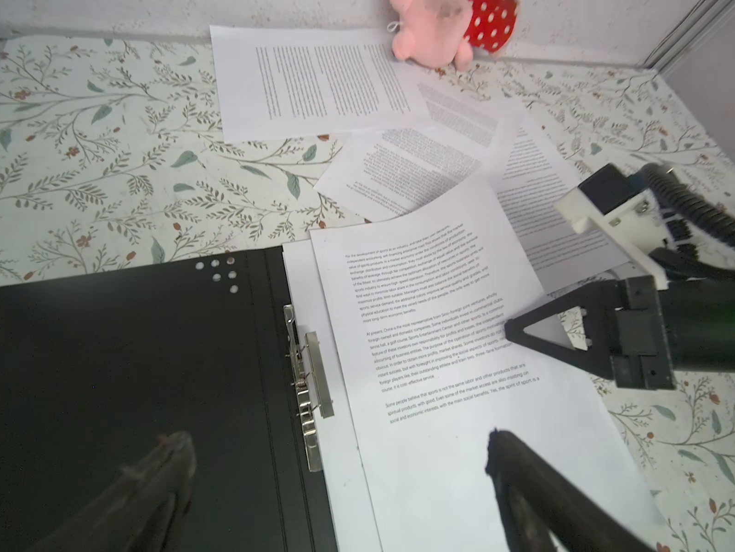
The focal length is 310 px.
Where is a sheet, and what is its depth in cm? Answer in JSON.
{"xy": [321, 81], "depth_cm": 45.5}
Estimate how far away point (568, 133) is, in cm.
50.0
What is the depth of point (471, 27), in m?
0.467
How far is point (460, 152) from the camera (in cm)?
44.0
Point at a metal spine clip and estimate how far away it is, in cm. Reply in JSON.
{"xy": [303, 395], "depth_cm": 27.6}
